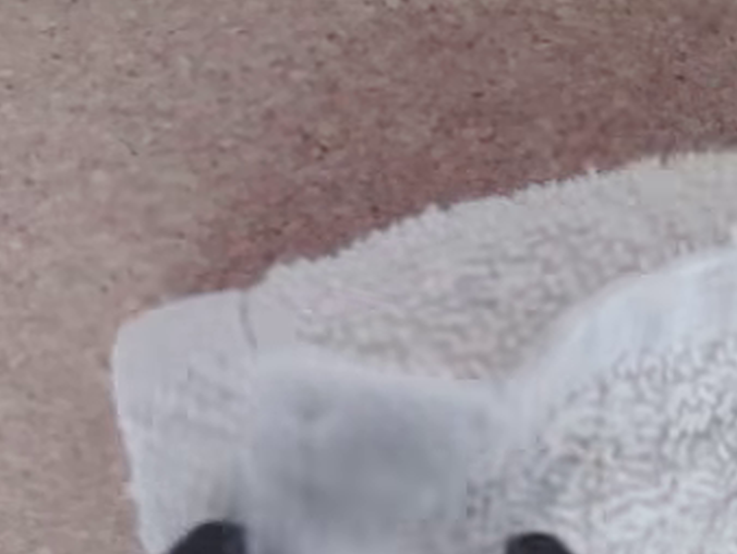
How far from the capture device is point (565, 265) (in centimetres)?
12.9

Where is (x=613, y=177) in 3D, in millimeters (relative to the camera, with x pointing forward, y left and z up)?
(132, -27, 11)

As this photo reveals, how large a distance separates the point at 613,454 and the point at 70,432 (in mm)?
62

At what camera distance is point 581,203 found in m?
0.131

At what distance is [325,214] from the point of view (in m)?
0.133

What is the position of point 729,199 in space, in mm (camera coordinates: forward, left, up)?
(130, -41, 9)

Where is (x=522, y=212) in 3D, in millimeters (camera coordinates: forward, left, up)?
(131, -17, 7)

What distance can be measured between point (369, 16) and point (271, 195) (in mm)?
22

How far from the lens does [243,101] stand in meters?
0.130

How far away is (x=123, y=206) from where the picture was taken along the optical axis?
0.131 metres

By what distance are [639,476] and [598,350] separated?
0.053ft

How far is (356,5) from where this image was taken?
12.9 centimetres

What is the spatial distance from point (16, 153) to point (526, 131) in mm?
57

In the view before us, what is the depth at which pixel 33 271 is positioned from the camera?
0.431 feet

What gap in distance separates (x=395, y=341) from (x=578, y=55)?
3.8cm

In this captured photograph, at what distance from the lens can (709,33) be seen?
13.2cm

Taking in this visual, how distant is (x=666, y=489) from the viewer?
0.134 meters
